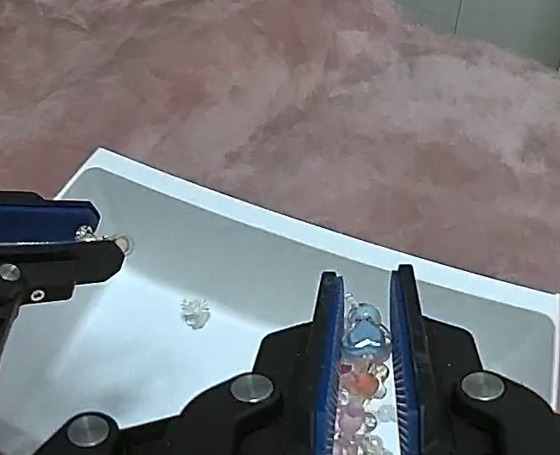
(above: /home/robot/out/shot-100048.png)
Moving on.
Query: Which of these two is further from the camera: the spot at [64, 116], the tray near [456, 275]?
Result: spot at [64, 116]
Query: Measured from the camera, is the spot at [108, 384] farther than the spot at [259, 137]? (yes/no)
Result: no
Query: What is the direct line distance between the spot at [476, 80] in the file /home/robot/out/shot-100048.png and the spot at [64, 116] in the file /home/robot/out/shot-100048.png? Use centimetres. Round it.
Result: 45
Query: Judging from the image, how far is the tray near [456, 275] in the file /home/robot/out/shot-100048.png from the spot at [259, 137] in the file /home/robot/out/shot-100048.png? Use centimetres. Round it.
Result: 27
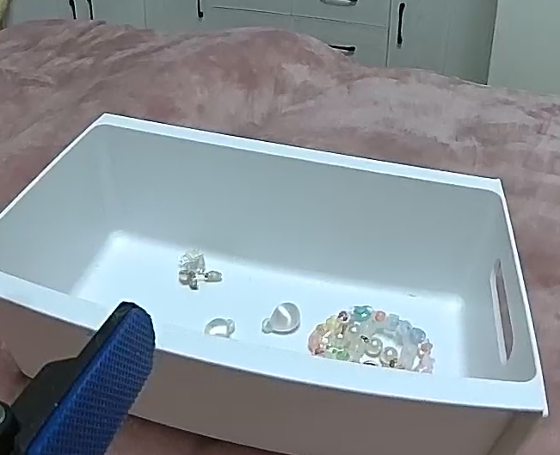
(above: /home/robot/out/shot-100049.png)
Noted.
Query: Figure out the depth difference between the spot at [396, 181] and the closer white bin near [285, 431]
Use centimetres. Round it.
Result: 8
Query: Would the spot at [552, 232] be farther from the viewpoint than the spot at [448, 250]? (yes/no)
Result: yes
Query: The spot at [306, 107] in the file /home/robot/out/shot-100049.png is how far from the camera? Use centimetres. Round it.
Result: 62
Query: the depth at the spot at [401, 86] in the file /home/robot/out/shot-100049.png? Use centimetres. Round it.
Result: 69
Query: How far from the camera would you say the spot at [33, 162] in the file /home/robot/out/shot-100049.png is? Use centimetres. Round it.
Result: 45
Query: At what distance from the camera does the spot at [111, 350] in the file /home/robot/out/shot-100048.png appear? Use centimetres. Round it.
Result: 34
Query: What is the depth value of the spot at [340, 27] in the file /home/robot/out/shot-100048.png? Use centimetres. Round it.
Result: 59
